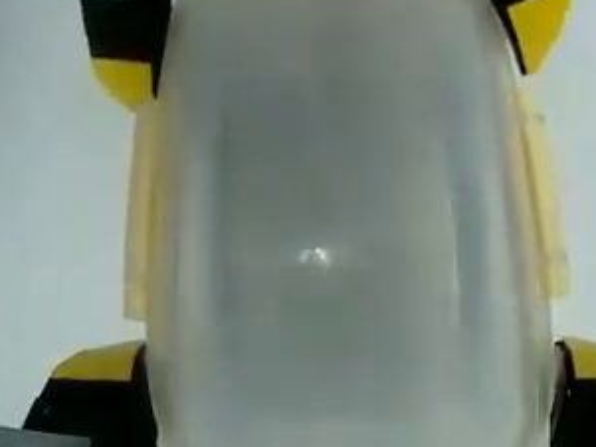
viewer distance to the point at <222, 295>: 13.6 cm
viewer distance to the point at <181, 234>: 13.9 cm
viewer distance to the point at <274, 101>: 14.4 cm
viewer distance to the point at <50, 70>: 20.4 cm
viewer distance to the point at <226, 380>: 13.0 cm
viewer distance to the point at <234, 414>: 12.7 cm
